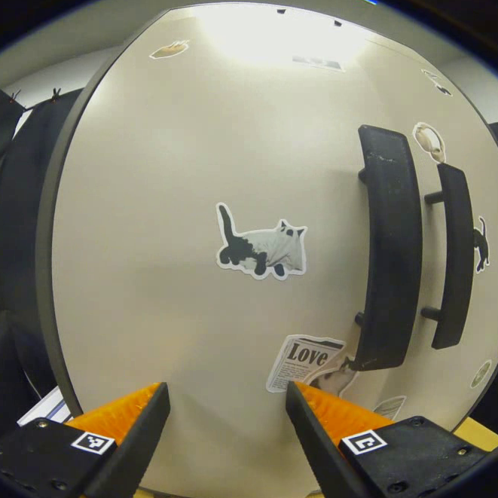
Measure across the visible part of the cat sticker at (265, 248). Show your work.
True size ≈ 5.1 cm
Edge pixels: (221, 236), (306, 259)
Apparent size = sqrt((306 - 221)^2 + (259 - 236)^2) = 88 px
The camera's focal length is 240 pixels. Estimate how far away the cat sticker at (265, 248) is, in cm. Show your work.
Depth = focal length * true size / apparent size = 240 * 5.1 / 88 = 13.9 cm
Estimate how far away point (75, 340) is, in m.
0.15
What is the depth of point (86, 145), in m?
0.14
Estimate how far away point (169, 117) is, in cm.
13.2
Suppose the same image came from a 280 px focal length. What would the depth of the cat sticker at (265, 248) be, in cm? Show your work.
Depth = focal length * true size / apparent size = 280 * 5.1 / 88 = 16.2 cm
